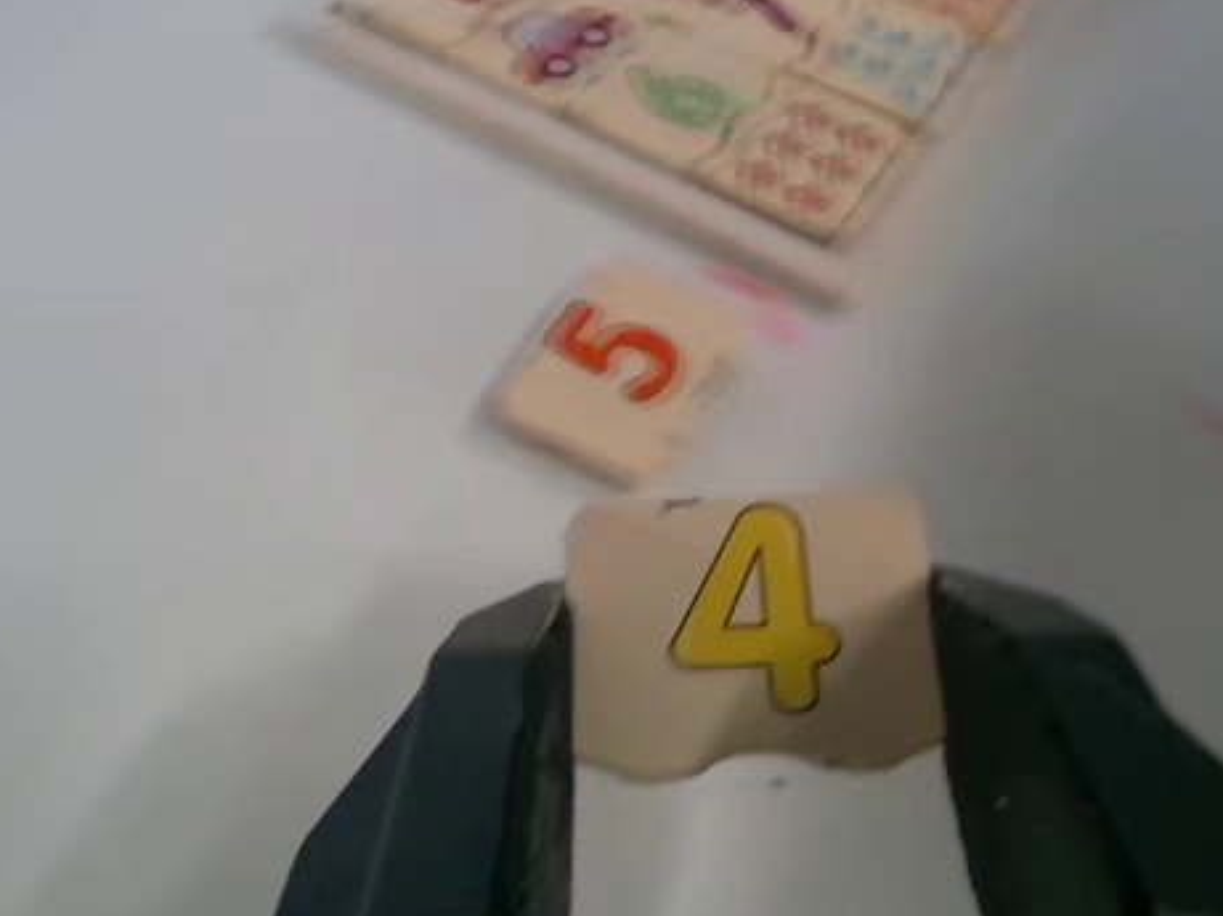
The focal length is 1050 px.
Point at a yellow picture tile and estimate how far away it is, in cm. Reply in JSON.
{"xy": [611, 381], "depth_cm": 16.2}
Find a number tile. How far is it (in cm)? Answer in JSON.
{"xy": [741, 625], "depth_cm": 9.5}
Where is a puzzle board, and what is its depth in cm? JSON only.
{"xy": [730, 41], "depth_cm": 21.0}
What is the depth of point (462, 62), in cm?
19.8
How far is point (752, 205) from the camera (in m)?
0.187
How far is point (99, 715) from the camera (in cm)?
13.0
